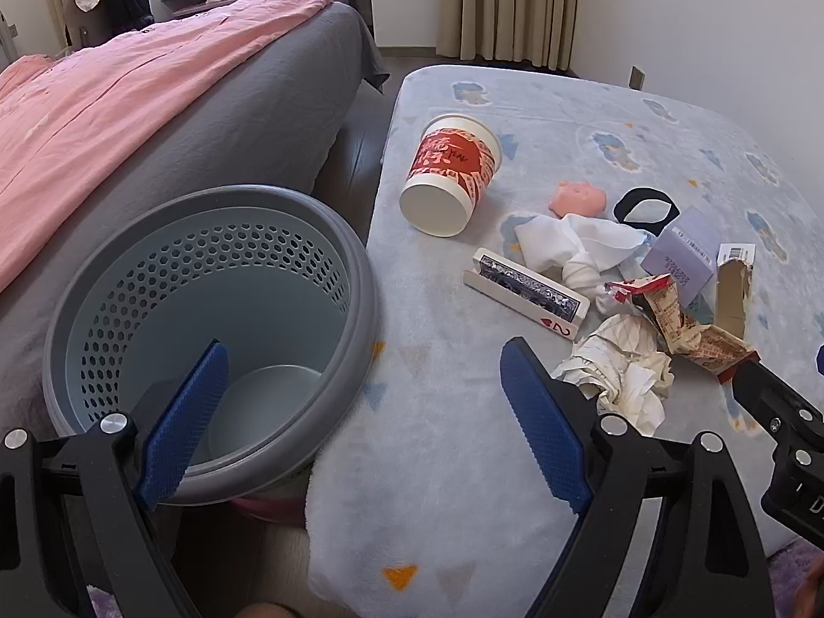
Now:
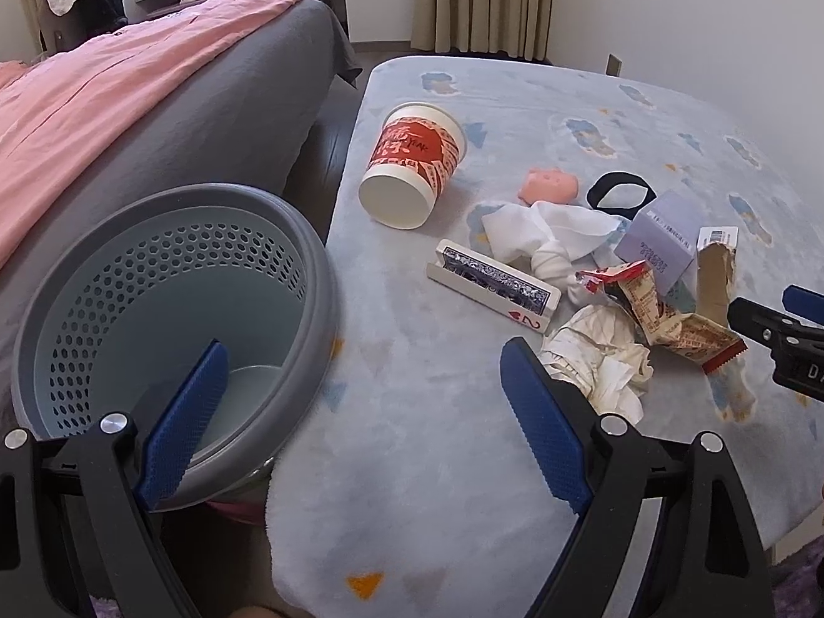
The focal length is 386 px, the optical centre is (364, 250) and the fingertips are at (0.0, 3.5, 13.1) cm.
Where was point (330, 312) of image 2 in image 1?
[372, 315]
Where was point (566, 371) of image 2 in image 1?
[596, 375]
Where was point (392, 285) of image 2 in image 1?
[430, 290]
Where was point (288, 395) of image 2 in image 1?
[333, 393]
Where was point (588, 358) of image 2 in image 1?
[615, 364]
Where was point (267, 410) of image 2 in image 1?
[312, 408]
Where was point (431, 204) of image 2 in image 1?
[469, 214]
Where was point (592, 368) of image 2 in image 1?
[619, 373]
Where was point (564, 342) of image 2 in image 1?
[593, 349]
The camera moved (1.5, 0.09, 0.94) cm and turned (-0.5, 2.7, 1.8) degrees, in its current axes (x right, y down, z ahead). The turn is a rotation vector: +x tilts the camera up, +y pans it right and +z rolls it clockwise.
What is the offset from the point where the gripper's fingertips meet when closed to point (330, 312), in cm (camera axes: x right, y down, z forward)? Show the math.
In image 1: (372, 315)
Lens distortion: small
Corrected for the turn = (372, 315) rotated by (0.5, -2.7, -1.8) degrees = (356, 312)
Disparity in x = 356 − 330 = 26 px
Pixels from centre = 356 − 364 = -8 px
Depth = (focal length × move right − pixels from centre × move ahead) ÷ disparity = (386 × 1.5 − (-8) × 0.94) ÷ 26 = (579 − (-7.52)) ÷ 26 = 586.52 ÷ 26 = 22.6 cm
Right of the camera = (x − centre x) × depth ÷ focal length = (330 − 364) × 22.6 ÷ 386 = -2.0 cm
Down from the camera = (y − centre y) × depth ÷ focal length = (312 − 250) × 22.6 ÷ 386 = 3.6 cm
From the fingertips = (right, down, depth) − fingertips = (-2.0, 3.6, 22.6) − (0.0, 3.5, 13.1) = (-2.0, 0.1, 9.5) cm
Is that point where the fingertips would close? no
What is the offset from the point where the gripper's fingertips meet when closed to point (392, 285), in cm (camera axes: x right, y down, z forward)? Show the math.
In image 1: (430, 290)
Lens distortion: small
Corrected for the turn = (430, 290) rotated by (0.5, -2.7, -1.8) degrees = (413, 285)
Disparity in x = 413 − 392 = 21 px
Pixels from centre = 413 − 364 = 49 px
Depth = (focal length × move right − pixels from centre × move ahead) ÷ disparity = (386 × 1.5 − 49 × 0.94) ÷ 21 = (579 − 46.06) ÷ 21 = 532.94 ÷ 21 = 25.4 cm
Right of the camera = (x − centre x) × depth ÷ focal length = (392 − 364) × 25.4 ÷ 386 = 1.8 cm
Down from the camera = (y − centre y) × depth ÷ focal length = (285 − 250) × 25.4 ÷ 386 = 2.3 cm
From the fingertips = (right, down, depth) − fingertips = (1.8, 2.3, 25.4) − (0.0, 3.5, 13.1) = (1.8, -1.2, 12.3) cm
Is that point where the fingertips would close? no
